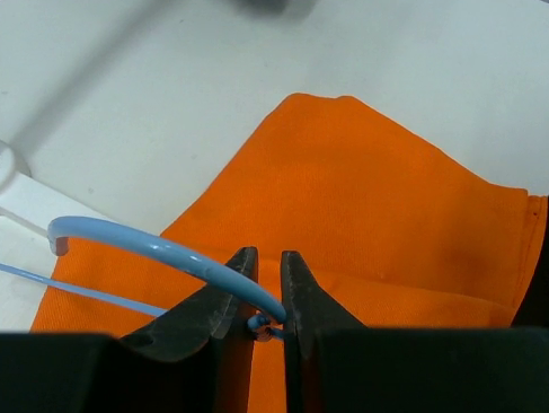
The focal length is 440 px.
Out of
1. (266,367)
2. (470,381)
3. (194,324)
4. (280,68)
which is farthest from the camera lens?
(280,68)

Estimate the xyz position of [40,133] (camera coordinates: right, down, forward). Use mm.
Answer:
(-195, -61, 370)

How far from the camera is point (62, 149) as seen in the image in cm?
36.4

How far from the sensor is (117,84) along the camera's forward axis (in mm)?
405

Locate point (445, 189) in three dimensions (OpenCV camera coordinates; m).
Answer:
(0.141, -0.014, 0.358)

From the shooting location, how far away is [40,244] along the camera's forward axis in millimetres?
321

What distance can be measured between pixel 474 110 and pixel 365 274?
0.740ft

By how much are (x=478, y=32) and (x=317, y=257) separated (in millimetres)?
353

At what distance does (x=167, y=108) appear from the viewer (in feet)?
1.292

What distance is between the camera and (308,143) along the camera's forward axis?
14.16 inches

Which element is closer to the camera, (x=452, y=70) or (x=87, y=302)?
(x=87, y=302)

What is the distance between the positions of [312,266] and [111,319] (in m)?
0.134

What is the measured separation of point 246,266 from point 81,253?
8.36 inches

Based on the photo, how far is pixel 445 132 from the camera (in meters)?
0.405

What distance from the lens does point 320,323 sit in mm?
83

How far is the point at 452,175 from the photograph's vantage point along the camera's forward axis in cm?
36.6

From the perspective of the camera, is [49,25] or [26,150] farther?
[49,25]

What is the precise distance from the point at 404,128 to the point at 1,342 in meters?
0.383

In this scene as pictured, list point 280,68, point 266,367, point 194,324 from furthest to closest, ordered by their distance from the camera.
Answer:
1. point 280,68
2. point 266,367
3. point 194,324

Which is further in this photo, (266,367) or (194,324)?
(266,367)

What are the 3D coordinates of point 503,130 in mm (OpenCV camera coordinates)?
(219, -73, 413)

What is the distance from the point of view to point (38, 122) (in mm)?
376

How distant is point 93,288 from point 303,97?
228 millimetres
